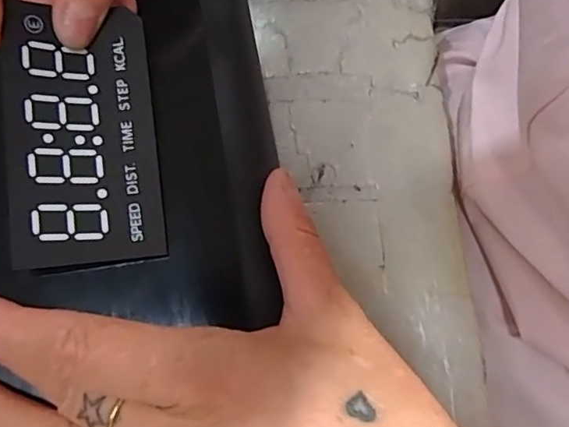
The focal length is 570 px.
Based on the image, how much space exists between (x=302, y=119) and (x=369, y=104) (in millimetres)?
34

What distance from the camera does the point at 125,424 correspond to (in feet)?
0.486

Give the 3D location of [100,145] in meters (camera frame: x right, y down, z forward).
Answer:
(-0.064, -0.024, 0.192)

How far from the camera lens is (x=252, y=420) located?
140 mm

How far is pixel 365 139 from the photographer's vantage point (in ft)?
0.861

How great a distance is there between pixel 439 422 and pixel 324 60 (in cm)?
17.1

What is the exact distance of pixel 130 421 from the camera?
0.483 ft

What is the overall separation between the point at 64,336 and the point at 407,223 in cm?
15.9

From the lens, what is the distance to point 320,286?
180 millimetres

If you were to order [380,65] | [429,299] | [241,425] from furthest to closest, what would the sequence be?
1. [380,65]
2. [429,299]
3. [241,425]

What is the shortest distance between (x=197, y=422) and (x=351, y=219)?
133 mm

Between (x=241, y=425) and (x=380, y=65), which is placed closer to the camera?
(x=241, y=425)

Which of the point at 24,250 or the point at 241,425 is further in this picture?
the point at 24,250

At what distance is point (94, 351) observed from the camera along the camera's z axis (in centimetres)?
14.5

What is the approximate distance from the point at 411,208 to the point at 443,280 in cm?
3.4

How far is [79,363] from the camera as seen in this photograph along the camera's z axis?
5.68 inches

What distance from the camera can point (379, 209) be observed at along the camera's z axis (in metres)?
0.255

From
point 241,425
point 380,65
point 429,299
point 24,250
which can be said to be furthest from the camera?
point 380,65

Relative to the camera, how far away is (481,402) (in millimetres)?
238

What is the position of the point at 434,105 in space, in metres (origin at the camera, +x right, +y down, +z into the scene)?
(0.072, -0.052, 0.276)

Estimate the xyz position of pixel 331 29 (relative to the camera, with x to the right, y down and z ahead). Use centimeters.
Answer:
(2.3, -9.0, 27.3)

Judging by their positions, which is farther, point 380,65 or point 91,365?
point 380,65
